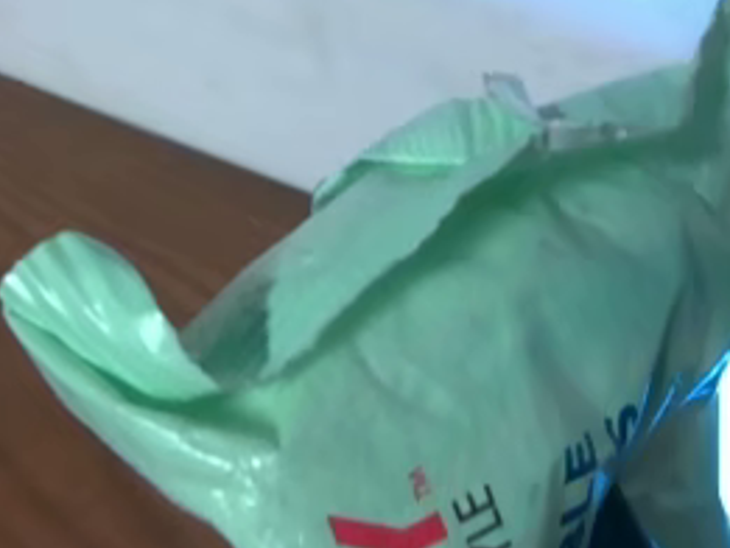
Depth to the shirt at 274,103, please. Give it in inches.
I can't spot any shirt.

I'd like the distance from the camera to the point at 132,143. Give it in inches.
15 inches.

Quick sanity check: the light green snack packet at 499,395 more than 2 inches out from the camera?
Yes.

